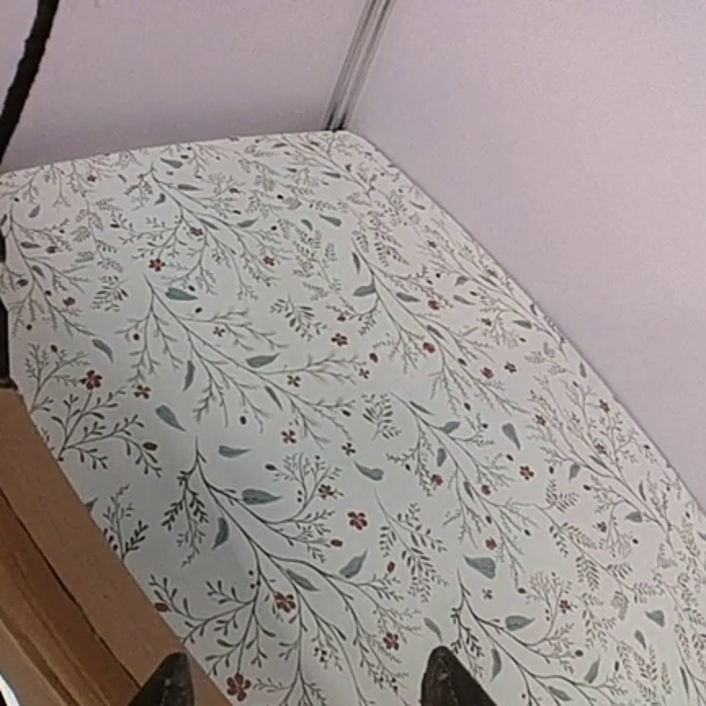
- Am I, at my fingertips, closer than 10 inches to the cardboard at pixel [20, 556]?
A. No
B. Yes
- B
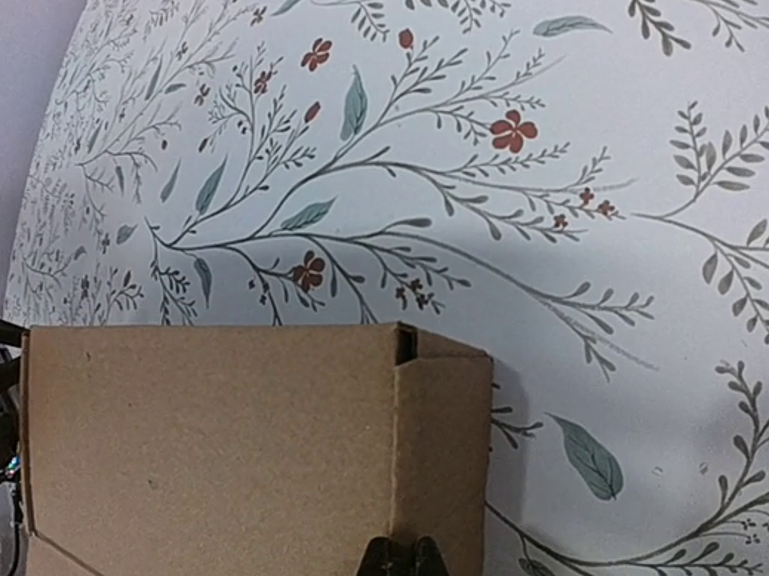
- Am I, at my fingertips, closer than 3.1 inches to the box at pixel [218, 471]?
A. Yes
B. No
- A
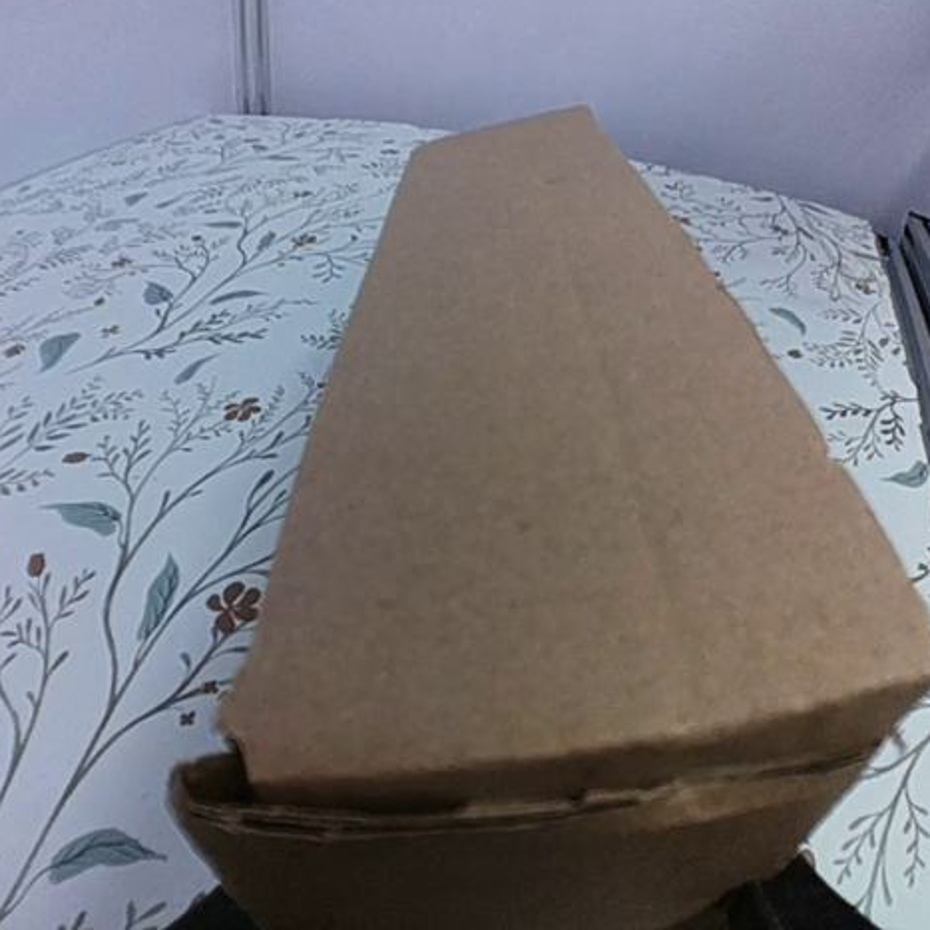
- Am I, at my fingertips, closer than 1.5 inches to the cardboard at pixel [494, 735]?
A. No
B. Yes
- A
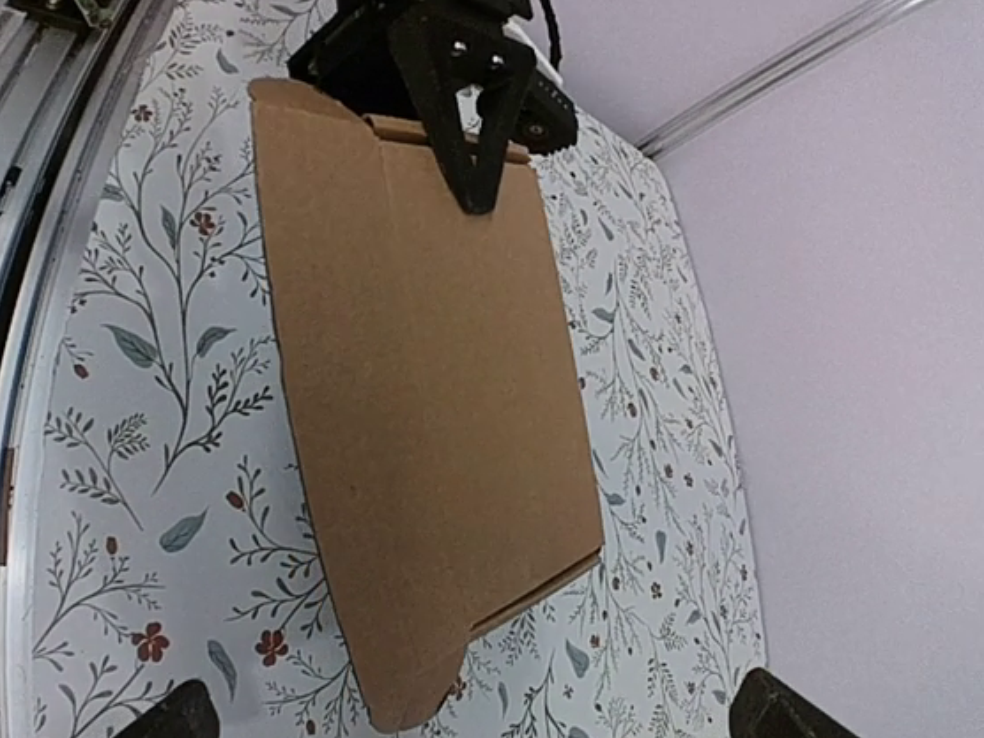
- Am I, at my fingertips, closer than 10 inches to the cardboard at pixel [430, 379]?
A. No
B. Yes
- B
